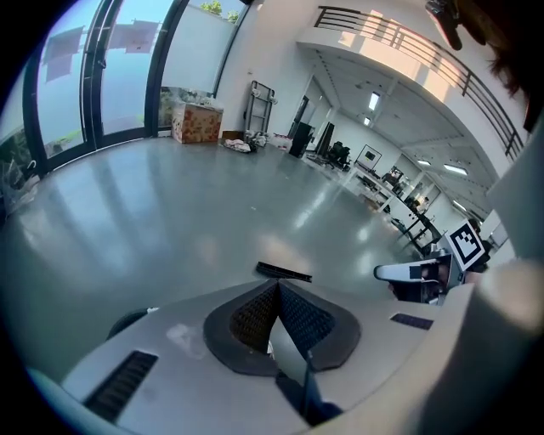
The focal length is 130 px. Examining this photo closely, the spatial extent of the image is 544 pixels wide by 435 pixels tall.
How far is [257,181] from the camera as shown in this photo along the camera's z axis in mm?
1175

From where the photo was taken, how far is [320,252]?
78.4 cm

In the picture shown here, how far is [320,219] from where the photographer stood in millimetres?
1063

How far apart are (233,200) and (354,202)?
1.827m

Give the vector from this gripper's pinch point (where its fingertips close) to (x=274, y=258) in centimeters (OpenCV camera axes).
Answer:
(-0.8, 15.9, 53.4)

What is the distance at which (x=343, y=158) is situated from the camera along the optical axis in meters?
4.720

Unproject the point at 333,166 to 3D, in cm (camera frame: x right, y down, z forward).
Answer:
(234.1, -202.1, 462.6)

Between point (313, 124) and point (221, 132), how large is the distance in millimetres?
4599

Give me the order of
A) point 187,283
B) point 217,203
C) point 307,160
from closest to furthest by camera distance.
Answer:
point 187,283 → point 217,203 → point 307,160

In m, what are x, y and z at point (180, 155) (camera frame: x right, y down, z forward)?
(-0.941, -0.620, 1.061)

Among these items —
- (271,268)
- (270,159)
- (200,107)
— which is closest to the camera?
(271,268)

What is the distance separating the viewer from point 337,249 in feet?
2.839

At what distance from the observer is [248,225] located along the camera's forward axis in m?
0.744

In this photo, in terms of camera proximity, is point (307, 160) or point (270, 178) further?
point (307, 160)

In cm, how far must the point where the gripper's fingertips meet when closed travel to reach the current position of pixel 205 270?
50.0

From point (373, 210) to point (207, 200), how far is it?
256.3 cm

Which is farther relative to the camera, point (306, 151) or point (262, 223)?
point (306, 151)

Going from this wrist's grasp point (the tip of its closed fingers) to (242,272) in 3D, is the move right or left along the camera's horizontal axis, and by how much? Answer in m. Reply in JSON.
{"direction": "left", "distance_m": 0.146}

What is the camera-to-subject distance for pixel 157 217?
545mm

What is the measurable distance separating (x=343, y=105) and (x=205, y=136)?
248.94 inches

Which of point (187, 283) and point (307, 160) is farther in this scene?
point (307, 160)

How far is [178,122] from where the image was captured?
1.150m

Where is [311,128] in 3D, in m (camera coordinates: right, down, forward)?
(1.083, -2.571, 3.232)

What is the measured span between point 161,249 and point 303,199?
44.63 inches

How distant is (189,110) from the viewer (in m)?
1.072

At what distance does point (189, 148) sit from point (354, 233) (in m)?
2.014

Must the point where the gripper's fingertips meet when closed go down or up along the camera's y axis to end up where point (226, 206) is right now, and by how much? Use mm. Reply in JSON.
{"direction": "up", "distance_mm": 120}
